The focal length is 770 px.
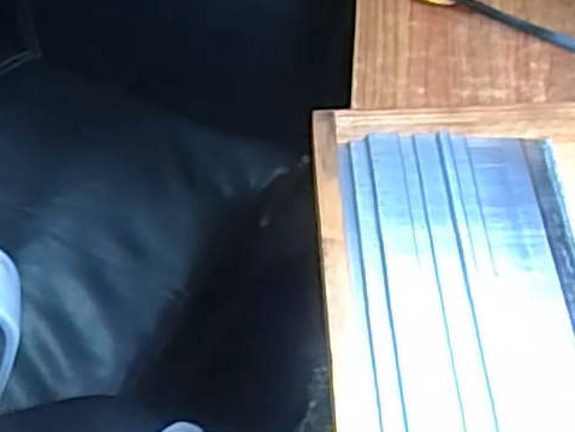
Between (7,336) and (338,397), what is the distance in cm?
31.2

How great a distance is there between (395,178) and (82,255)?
489mm

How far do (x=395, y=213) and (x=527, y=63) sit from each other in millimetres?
151

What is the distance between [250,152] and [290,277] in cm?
23.6

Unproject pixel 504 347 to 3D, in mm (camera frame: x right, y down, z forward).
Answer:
(98, 59, 342)

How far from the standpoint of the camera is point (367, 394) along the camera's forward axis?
0.329 metres

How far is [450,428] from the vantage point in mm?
322

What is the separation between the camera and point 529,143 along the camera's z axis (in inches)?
16.22

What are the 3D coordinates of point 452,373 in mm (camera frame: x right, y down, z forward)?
(73, 69, 335)

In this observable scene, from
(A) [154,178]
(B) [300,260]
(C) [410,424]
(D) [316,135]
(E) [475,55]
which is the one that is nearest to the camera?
(C) [410,424]

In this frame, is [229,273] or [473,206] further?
[229,273]

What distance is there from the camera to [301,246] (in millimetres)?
1129

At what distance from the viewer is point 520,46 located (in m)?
0.463

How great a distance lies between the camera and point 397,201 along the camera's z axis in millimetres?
384

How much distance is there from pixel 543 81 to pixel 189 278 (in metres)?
0.449

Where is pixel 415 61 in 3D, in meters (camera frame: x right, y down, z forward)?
(0.077, -0.093, 0.456)

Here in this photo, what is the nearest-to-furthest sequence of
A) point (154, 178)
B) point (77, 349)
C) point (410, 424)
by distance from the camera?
point (410, 424)
point (77, 349)
point (154, 178)

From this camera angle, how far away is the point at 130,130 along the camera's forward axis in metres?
0.919

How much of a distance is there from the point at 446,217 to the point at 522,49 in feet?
0.481

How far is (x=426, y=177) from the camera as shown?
39.3cm

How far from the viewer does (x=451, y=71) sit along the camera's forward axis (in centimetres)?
45.1

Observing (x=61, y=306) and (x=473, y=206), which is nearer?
(x=473, y=206)

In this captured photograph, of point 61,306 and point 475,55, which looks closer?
point 475,55
